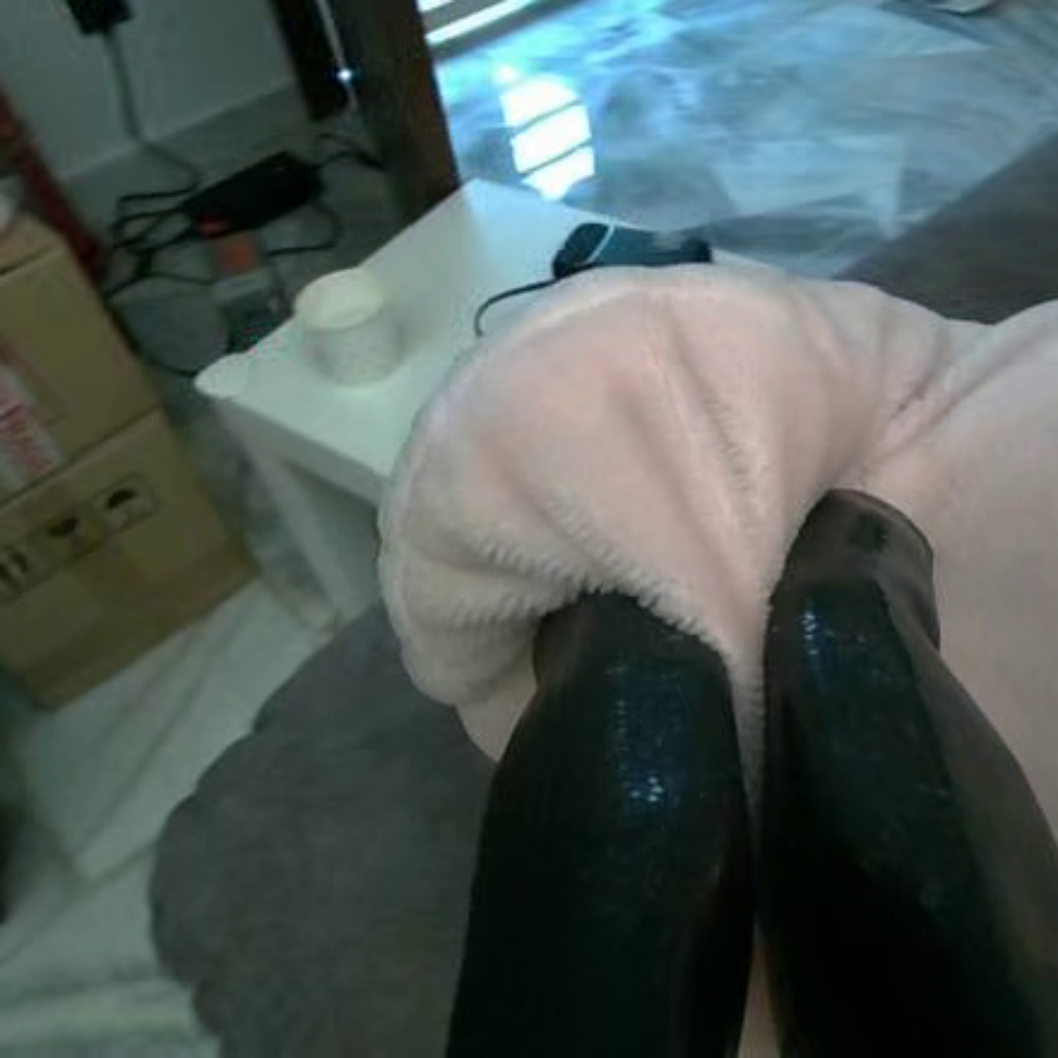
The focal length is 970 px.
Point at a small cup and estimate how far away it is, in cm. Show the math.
Location: (340, 311)
Endpoints: (330, 276), (365, 381)
Size in the image = sqrt((365 - 330)^2 + (381 - 276)^2) = 111 px
True size ≈ 8.2 cm
Distance from the camera = focal length * true size / size in the image = 970 * 8.2 / 111 = 71.7 cm
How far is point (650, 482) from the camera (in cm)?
7.6
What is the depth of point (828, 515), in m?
0.088
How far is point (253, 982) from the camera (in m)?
0.246
